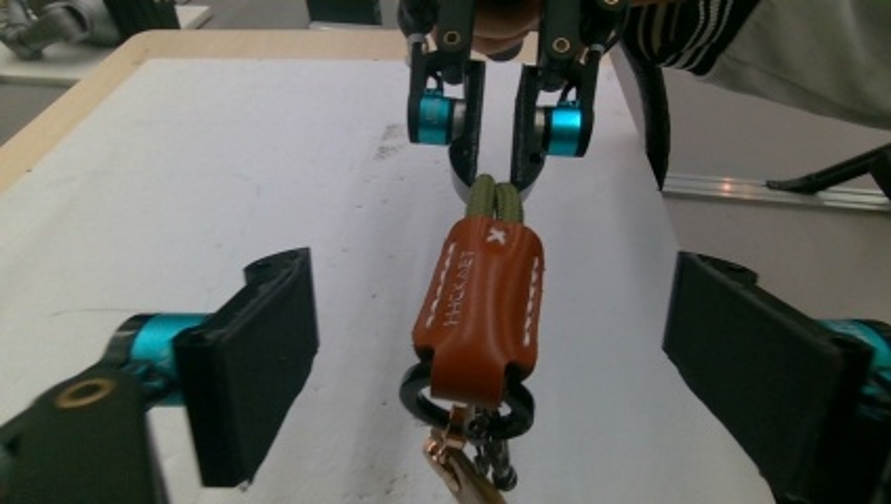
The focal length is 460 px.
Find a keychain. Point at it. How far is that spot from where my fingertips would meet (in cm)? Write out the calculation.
Where the fingertips would meet: at (487, 277), depth ≈ 11.2 cm
Keychain: at (473, 334), depth ≈ 8.2 cm
Forward = object depth - fingertip depth = 8.2 - 11.2 = -3.0 cm
Right of the fingertips ≈ -0.5 cm
Down from the fingertips ≈ 0.9 cm
Straight-line distance = √(forward² + right² + down²) = √((-3.0)² + (-0.5)² + 0.9²) = 3.2 cm
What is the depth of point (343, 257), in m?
0.304
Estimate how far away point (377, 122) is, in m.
0.413
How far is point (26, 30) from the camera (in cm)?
191.0
